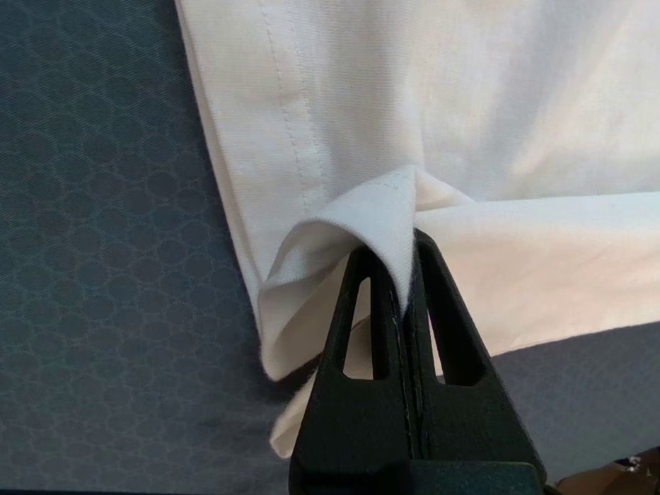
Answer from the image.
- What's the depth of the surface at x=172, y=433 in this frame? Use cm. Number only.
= 13.8
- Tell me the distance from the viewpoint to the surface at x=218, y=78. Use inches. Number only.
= 4.4
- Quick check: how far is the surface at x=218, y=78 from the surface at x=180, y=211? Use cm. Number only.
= 3.4
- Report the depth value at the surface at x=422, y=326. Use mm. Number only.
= 91
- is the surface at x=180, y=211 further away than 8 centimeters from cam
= yes
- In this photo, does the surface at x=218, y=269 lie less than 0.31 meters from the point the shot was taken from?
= yes
